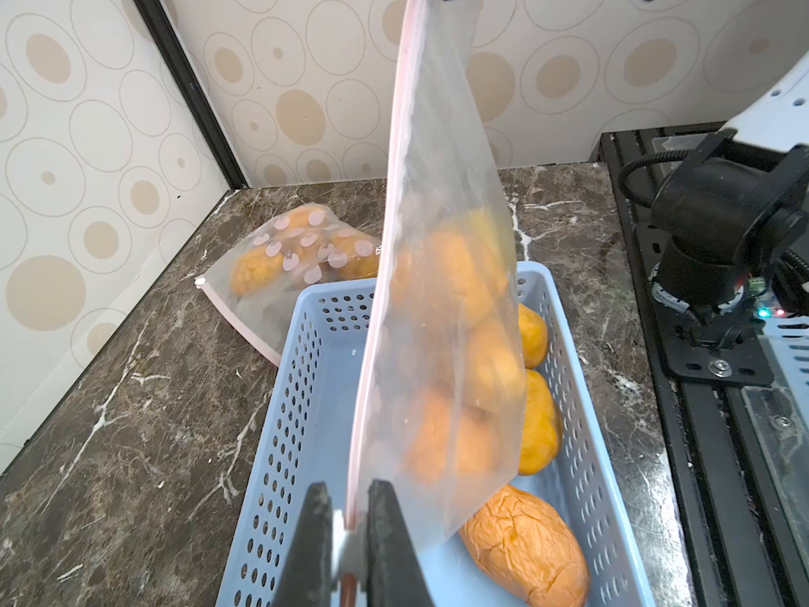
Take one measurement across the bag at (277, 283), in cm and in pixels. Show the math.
Actual size ≈ 20.0 cm
Edge pixels: (233, 325), (344, 223)
Size in pixels = sqrt((344 - 233)^2 + (325 - 223)^2) = 151 px
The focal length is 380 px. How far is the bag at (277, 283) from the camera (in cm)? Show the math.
Distance from the camera = focal length * actual size / size in pixels = 380 * 20.0 / 151 = 50.3 cm
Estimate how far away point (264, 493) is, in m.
0.304
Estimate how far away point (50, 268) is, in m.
0.564
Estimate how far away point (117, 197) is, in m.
0.653
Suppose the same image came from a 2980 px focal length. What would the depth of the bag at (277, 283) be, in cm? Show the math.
Distance from the camera = focal length * actual size / size in pixels = 2980 * 20.0 / 151 = 394.7 cm
